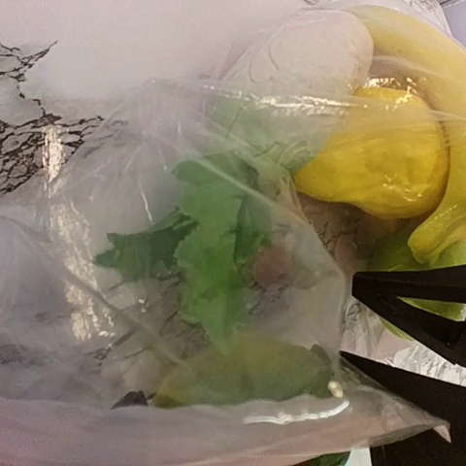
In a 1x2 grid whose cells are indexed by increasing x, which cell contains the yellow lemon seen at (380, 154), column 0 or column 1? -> column 1
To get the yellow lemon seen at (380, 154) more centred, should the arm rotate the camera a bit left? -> no
